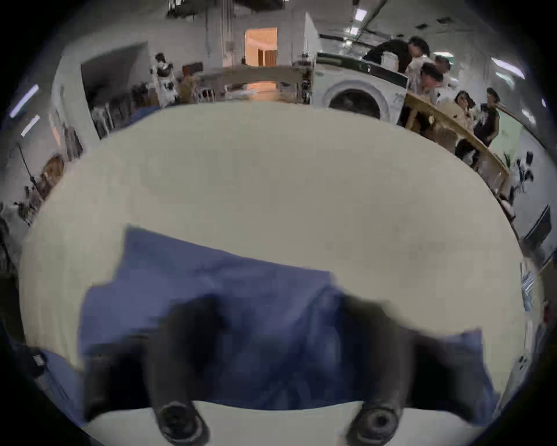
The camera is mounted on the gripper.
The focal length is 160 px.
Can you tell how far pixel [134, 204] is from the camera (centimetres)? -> 18.7
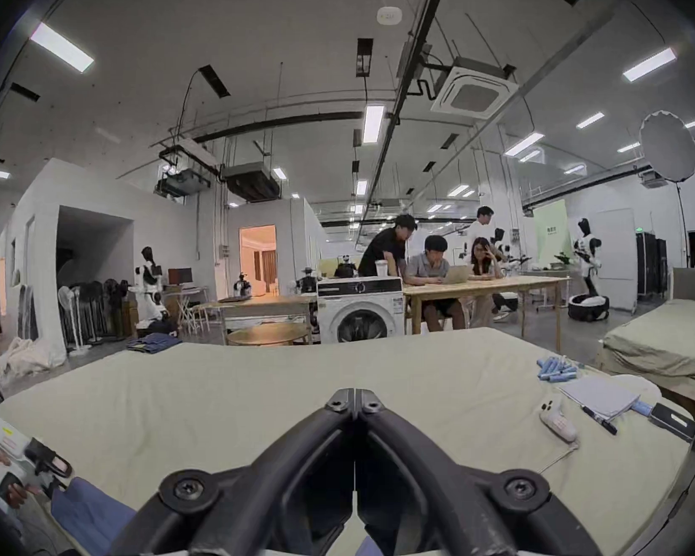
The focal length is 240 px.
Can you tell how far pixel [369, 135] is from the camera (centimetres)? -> 400.0
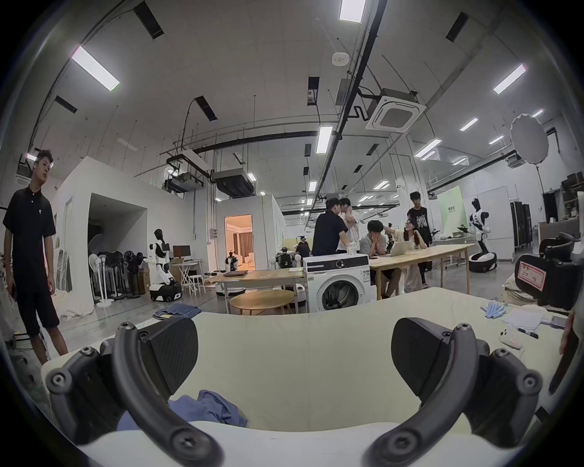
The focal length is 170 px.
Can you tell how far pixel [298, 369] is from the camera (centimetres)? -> 46.1
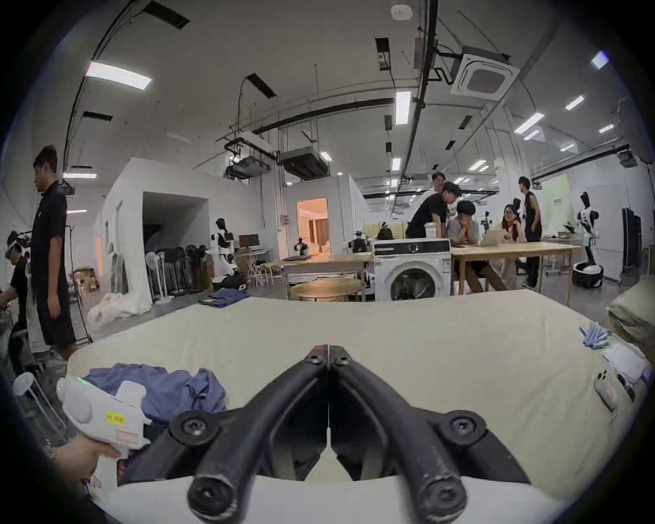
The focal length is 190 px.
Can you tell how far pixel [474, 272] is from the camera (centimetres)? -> 168.3
